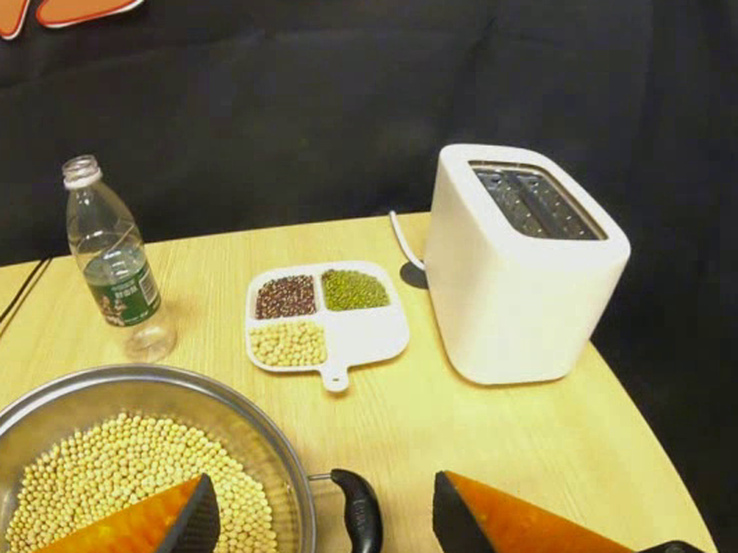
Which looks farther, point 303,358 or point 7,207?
point 7,207

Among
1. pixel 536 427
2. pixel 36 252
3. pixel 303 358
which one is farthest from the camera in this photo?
pixel 36 252

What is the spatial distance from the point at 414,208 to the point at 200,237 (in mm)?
333

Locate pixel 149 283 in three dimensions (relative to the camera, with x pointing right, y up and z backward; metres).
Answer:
(-0.189, -0.006, -0.348)

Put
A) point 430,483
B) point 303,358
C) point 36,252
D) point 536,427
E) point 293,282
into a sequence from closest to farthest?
1. point 430,483
2. point 536,427
3. point 303,358
4. point 293,282
5. point 36,252

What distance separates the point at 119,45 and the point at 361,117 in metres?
0.349

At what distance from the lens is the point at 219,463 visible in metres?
0.277

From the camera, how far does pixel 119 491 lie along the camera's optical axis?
0.811 ft

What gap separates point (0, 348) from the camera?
0.377m

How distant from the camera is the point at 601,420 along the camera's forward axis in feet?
1.081

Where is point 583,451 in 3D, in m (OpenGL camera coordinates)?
(0.178, -0.157, -0.305)

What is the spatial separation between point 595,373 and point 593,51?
55.2cm

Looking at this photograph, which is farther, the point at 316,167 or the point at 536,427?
the point at 316,167

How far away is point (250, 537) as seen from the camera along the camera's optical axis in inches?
9.10

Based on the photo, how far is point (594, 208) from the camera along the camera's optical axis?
0.330m

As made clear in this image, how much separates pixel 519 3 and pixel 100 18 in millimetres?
566

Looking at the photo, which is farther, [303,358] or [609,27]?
[609,27]

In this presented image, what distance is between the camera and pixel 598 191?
717mm

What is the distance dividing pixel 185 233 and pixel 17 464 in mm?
474

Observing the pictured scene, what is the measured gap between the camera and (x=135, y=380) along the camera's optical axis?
284 mm

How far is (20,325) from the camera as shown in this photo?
41.2 centimetres

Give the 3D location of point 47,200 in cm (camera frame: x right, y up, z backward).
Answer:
(-48.0, 13.8, -53.3)

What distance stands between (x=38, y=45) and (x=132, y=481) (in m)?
0.593
